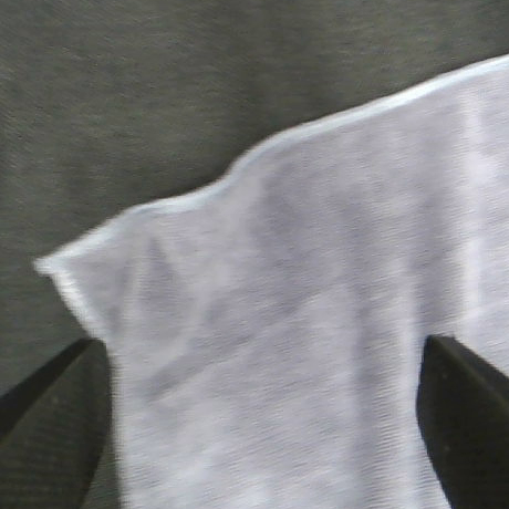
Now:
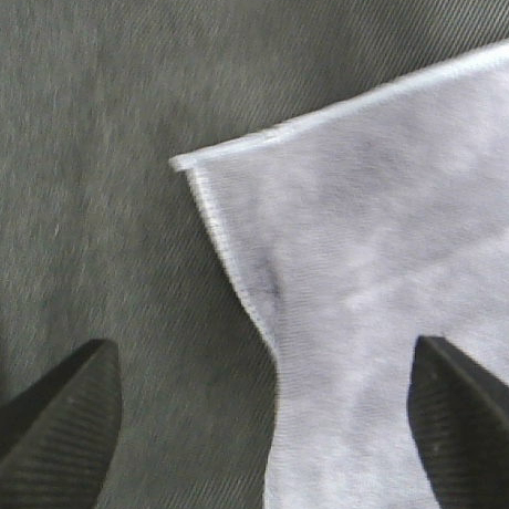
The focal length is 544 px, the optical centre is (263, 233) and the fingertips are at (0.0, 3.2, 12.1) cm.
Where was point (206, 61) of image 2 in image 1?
[122, 107]
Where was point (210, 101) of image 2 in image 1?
[127, 147]
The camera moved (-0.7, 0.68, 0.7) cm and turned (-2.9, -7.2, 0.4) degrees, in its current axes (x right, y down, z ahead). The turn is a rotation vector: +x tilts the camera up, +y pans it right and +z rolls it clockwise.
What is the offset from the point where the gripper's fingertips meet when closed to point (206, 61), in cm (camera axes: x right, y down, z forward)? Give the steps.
Match in image 1: (122, 107)
Lens distortion: small
Without the rotation = (122, 107) rotated by (2.9, 7.2, -0.4) degrees = (191, 82)
Parallax in y = 82 - 61 = 21 px
Pixels from centre = 82 - 233 = -151 px
Depth = (focal length · move down - pixels from centre · move ahead) / parallax = (544 · 0.68 - (-151) · 0.7) / 21 = (369.92 - (-105.7)) / 21 = 475.62 / 21 = 22.6 cm
Right of the camera = (x - centre x) · depth / focal length = (206 - 263) · 22.6 / 544 = -2.4 cm
Down from the camera = (y - centre y) · depth / focal length = (61 - 233) · 22.6 / 544 = -7.1 cm
From the fingertips = (right, down, depth) - fingertips = (-2.4, -7.1, 22.6) - (0.0, 3.2, 12.1) = (-2.4, -10.3, 10.5) cm
Between the fingers? no
